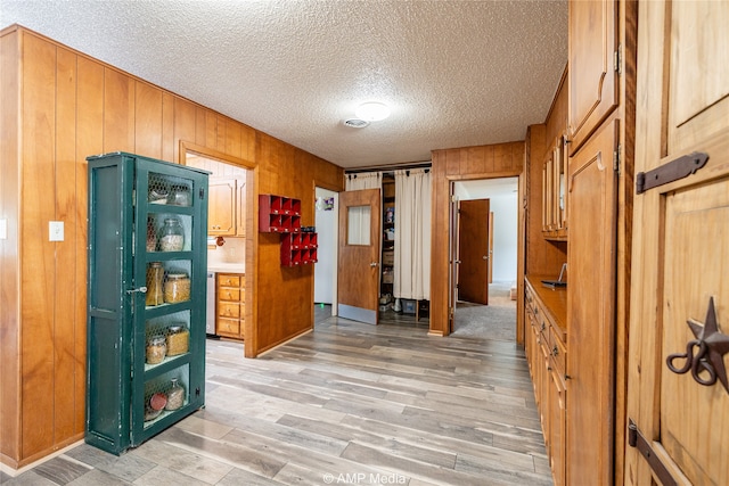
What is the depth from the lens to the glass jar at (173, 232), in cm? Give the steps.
Opposite edges: (171, 217), (171, 251)
Actual span parallel to the image plane ≈ 24.0 cm
Span in the image = 251 − 217 = 34 px
Focal length ≈ 340 px
Depth = focal length × actual span / span in the image = 340 × 24.0 / 34 = 240.0 cm
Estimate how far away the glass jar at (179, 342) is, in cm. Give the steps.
Opposite edges: (178, 325), (178, 355)
Actual span parallel to the image plane ≈ 21.8 cm
Span in the image = 355 − 325 = 30 px
Depth = focal length × actual span / span in the image = 340 × 21.8 / 30 = 247.1 cm
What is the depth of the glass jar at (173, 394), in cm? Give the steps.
Opposite edges: (176, 378), (174, 410)
Actual span parallel to the image plane ≈ 22.7 cm
Span in the image = √((176 − 174)² + (410 − 378)²) = 32 px
Depth = focal length × actual span / span in the image = 340 × 22.7 / 32 = 241.2 cm
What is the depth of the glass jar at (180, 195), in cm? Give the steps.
Opposite edges: (167, 196), (190, 196)
Actual span parallel to the image plane ≈ 16.5 cm
Span in the image = 190 − 167 = 23 px
Depth = focal length × actual span / span in the image = 340 × 16.5 / 23 = 243.9 cm
